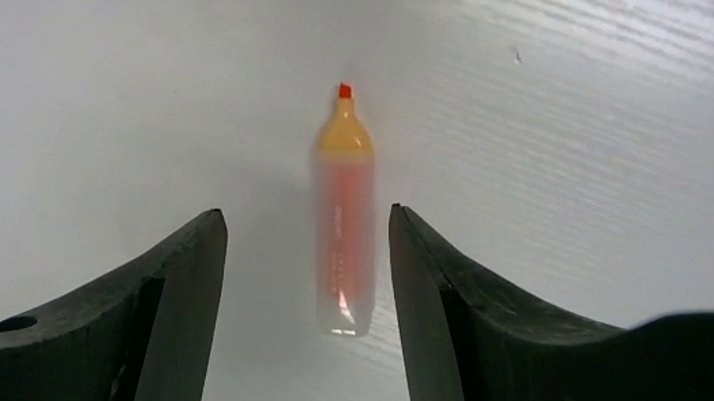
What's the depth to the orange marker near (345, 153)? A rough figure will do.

22 centimeters from the camera.

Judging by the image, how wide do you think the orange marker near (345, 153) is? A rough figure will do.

It's about 2 centimeters across.

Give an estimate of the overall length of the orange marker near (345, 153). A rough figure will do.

Somewhere around 11 centimeters.

